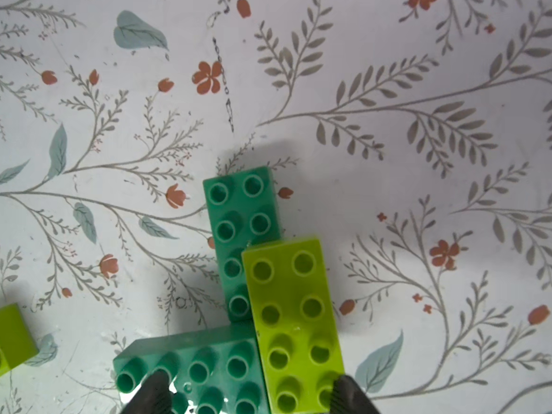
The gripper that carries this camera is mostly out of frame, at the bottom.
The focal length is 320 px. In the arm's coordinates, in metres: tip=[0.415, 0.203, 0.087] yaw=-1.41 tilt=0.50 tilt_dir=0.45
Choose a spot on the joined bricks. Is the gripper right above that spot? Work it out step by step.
Joined bricks: pixel (291, 324)
Spot straight below the gripper: (263, 355)
Gap right in the image: about 0.010 m
Gap up in the image: about 0.012 m
Image right, in the arm's axes = (cos(yaw), sin(yaw)) = (cos(-1.41), sin(-1.41)) = (0.160, -0.987)
Image up, in the arm's axes = (-sin(yaw), cos(yaw)) = (0.987, 0.160)
Move = gap right * image right + gap up * image up = 0.010 * (0.160, -0.987) + 0.012 * (0.987, 0.160) = (0.013, -0.008) m
New position = tip + move = (0.415, 0.203) + (0.013, -0.008) = (0.428, 0.195) m
Distance to move = sqrt(0.013^2 + (-0.008)^2) = 0.015 m
Lined up (within 0.02 m)? 0.015 < 0.02, so yes
